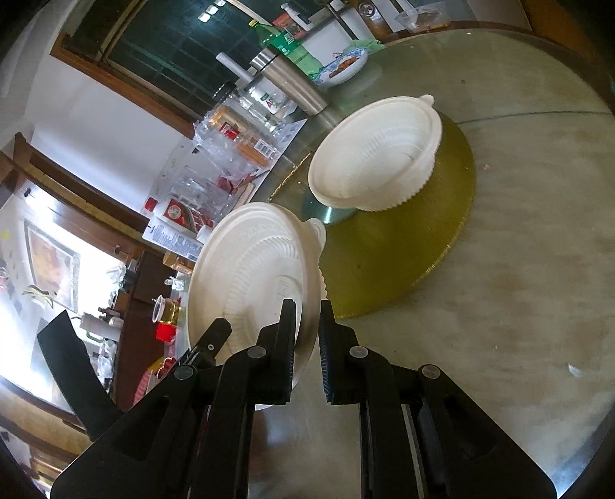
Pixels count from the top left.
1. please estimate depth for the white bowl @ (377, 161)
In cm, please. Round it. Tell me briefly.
25 cm from the camera.
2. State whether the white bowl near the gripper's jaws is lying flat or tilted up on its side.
Tilted up on its side
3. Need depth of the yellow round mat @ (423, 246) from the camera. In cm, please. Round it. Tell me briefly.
18 cm.
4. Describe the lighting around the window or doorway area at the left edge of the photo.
It is very bright and looks washed out.
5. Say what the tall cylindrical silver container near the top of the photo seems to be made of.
It seems to be made of metal, such as stainless steel.
